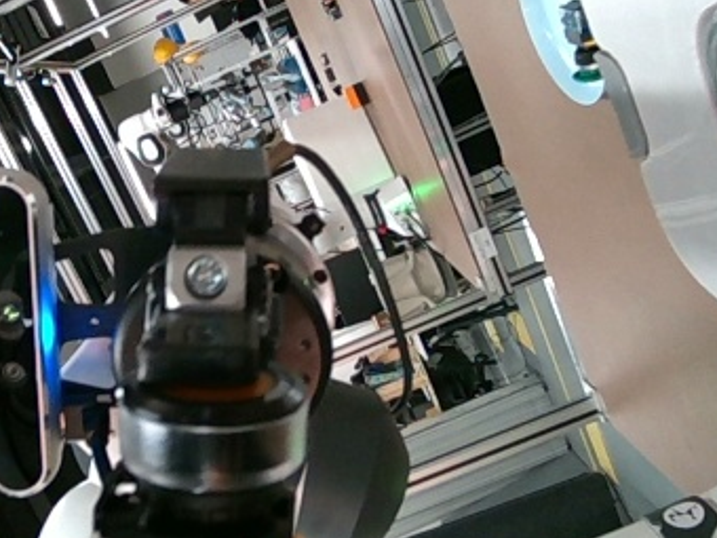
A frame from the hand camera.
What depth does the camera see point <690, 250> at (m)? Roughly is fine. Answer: 0.47 metres.
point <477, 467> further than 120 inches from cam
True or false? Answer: False.
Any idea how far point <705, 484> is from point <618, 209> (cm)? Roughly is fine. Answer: 41 centimetres.
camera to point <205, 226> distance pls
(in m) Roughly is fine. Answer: 0.28 metres.
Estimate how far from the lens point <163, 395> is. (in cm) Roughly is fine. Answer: 26 centimetres.
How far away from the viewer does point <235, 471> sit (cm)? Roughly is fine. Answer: 26 centimetres.
